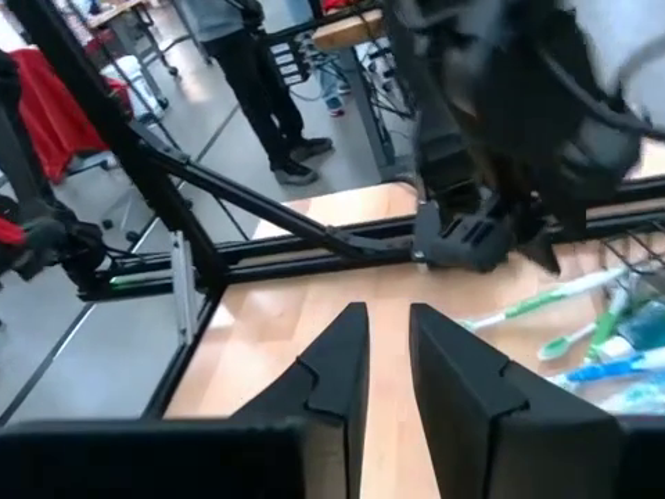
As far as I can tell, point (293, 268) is 25 inches from the camera.
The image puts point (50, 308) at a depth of 100 inches.
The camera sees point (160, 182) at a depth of 23 inches.
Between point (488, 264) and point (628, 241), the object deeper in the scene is point (628, 241).
